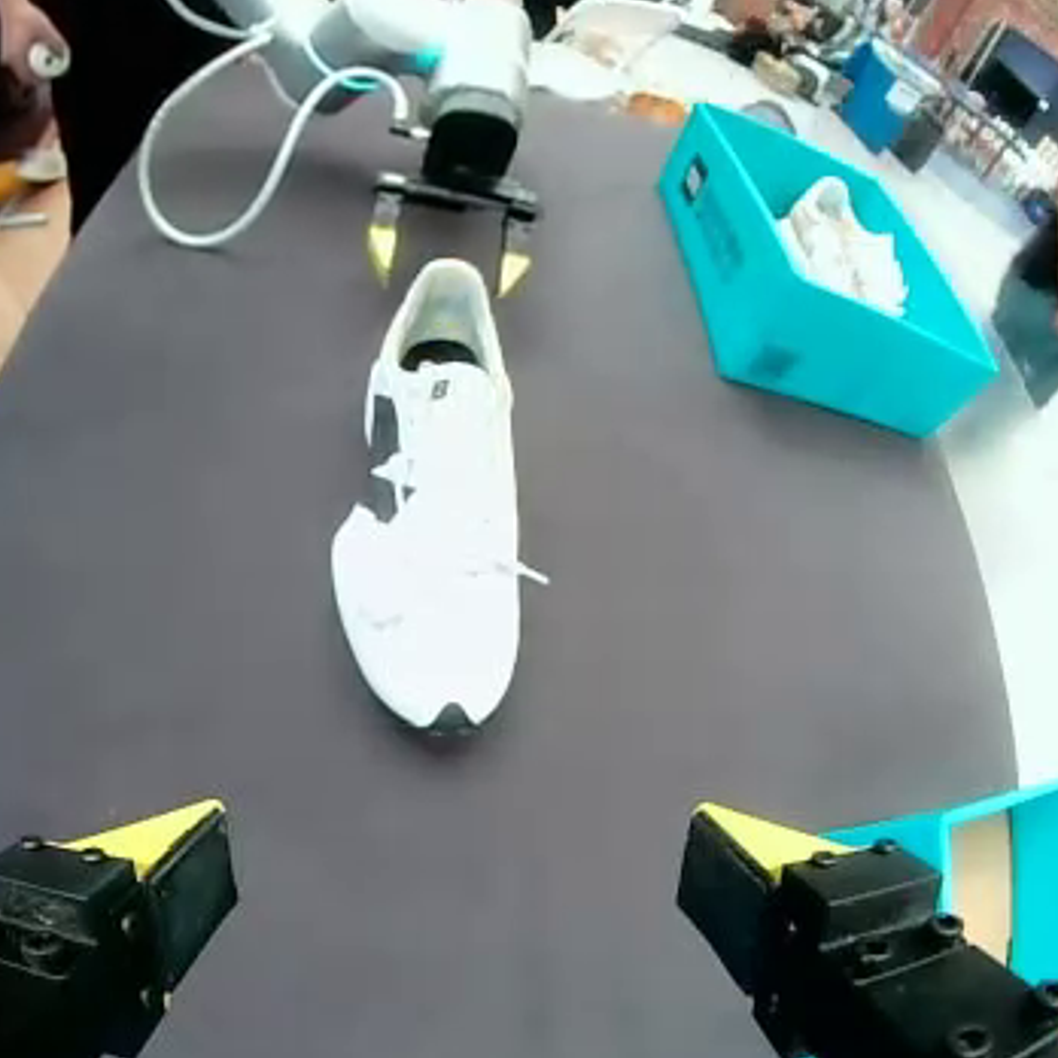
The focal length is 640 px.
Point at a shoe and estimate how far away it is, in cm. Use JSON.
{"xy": [427, 567], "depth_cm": 34.5}
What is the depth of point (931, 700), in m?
0.455
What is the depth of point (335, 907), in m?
0.326
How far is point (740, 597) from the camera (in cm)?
45.5
